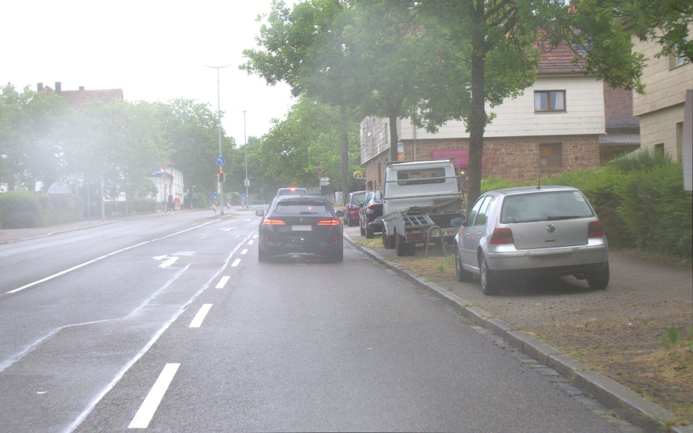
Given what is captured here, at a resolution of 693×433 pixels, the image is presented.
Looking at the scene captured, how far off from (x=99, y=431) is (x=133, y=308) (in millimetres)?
8652

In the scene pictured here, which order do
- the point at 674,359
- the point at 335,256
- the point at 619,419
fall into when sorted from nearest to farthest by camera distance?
the point at 619,419, the point at 674,359, the point at 335,256

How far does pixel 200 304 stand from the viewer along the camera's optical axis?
17150 millimetres

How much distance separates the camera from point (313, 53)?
113ft

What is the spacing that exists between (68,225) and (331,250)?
154 feet

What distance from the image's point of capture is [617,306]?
580 inches

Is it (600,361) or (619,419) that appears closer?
(619,419)

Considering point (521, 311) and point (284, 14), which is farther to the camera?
point (284, 14)

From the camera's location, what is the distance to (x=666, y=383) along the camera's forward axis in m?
9.26

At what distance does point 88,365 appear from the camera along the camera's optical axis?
10855 millimetres

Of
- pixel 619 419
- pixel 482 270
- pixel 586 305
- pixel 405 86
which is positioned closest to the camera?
pixel 619 419

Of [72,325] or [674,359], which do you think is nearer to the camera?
[674,359]

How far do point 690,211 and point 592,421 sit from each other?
11.9 metres

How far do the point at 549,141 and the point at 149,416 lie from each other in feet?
172

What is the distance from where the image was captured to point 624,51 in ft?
78.0

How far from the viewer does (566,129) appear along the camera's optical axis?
59008 mm

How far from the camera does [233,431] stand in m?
7.95

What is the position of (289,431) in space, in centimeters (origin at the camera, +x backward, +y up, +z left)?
(-793, -140, 35)

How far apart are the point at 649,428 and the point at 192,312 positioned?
27.7ft

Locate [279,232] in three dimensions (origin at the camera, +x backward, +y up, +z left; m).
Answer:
(-26.61, -0.44, 1.39)

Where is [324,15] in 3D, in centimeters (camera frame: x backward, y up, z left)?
(-3428, 542, 55)

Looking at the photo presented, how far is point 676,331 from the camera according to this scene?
1214 cm

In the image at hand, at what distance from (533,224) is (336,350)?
4969 mm
